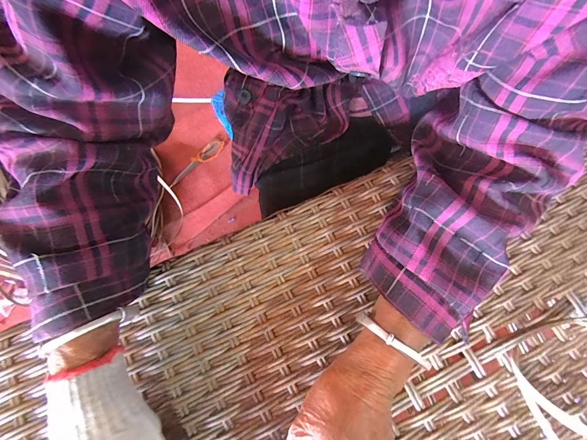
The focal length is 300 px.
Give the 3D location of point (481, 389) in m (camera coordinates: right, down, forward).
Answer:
(0.161, 0.146, 0.261)

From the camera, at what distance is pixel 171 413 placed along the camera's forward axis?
0.25 m

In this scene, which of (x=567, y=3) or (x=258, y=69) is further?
(x=258, y=69)

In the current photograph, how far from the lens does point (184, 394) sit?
0.841 ft

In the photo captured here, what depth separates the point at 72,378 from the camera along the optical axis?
0.599ft

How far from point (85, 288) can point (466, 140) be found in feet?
0.94

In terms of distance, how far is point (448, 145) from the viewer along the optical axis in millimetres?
258

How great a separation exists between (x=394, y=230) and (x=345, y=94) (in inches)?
6.21

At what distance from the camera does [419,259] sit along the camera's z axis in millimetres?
214

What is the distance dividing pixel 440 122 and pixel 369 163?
14.7 centimetres

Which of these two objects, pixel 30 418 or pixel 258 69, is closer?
pixel 258 69

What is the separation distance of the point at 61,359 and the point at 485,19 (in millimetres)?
341

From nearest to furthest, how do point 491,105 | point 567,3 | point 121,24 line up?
point 567,3
point 121,24
point 491,105

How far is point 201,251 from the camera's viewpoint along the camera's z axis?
292mm

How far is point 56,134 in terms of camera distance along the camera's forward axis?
0.21m

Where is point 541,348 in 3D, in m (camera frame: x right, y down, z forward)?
(0.221, 0.114, 0.271)

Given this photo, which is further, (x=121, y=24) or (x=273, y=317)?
(x=273, y=317)

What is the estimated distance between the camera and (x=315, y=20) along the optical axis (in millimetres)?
195

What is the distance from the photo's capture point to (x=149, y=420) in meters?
0.20

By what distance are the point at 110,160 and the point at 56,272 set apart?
8.5 centimetres

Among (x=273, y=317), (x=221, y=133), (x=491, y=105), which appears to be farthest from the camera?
(x=221, y=133)

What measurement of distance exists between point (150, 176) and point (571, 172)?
0.33m

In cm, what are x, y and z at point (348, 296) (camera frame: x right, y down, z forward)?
(5.1, 7.1, 28.3)
